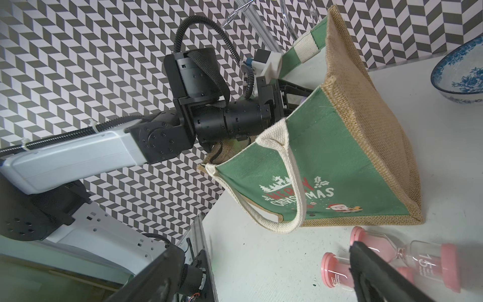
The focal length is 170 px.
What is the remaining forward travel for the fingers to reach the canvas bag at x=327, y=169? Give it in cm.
About 11.2 centimetres
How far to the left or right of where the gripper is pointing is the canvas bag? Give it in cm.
Right: 8.7 centimetres
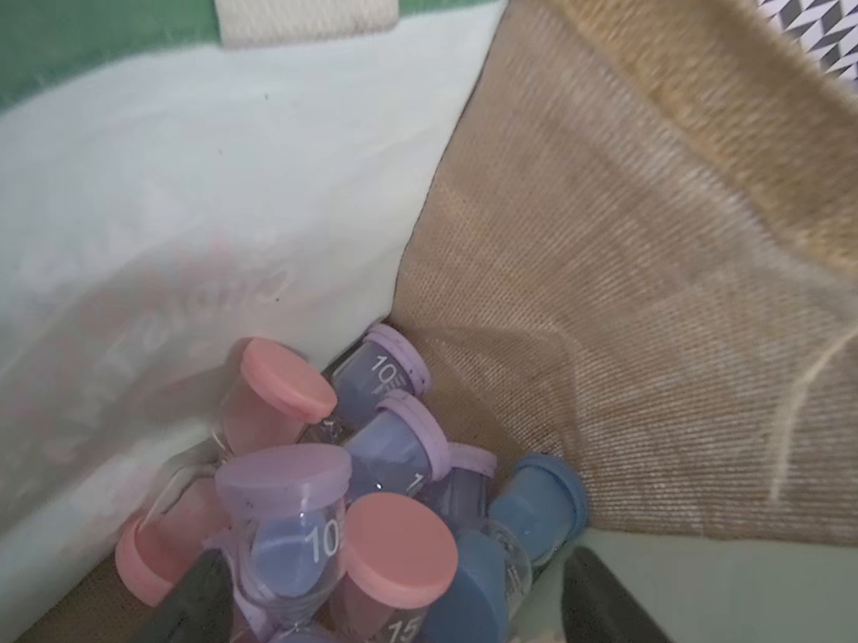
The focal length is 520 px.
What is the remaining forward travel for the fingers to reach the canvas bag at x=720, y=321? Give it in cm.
About 5.6 centimetres
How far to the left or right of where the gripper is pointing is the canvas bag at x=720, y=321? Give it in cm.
Right: 9.5 centimetres
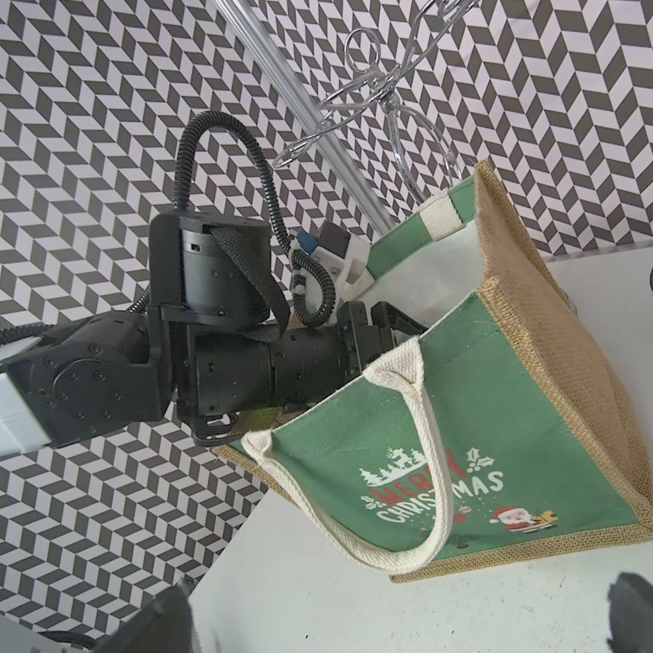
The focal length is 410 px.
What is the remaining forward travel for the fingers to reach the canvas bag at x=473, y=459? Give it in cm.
About 16.2 centimetres
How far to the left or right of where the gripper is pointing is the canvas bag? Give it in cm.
Right: 6.5 centimetres
